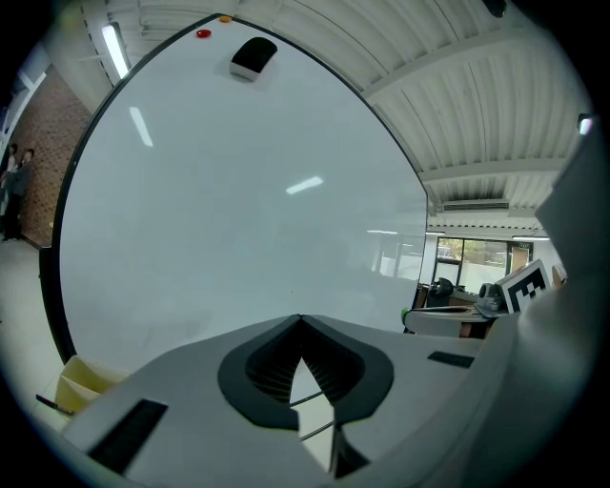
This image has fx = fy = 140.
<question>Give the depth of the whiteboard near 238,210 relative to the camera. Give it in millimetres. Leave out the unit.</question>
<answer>179</answer>
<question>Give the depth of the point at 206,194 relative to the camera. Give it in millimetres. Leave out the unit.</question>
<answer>154</answer>
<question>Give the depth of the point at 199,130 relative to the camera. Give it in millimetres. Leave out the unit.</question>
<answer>135</answer>
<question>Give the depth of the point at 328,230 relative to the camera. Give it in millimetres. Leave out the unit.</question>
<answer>269</answer>
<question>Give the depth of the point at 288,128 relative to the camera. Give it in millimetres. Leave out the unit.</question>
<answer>204</answer>
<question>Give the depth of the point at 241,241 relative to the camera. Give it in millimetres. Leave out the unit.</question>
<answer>185</answer>
